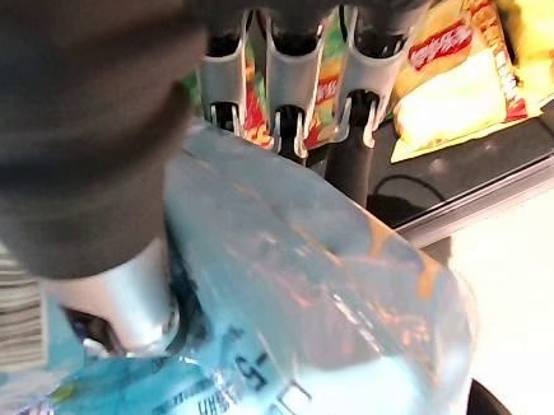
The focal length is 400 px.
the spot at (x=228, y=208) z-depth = 9.2 cm
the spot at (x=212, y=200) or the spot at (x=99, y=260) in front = The spot at (x=99, y=260)
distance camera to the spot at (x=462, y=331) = 10.8 cm
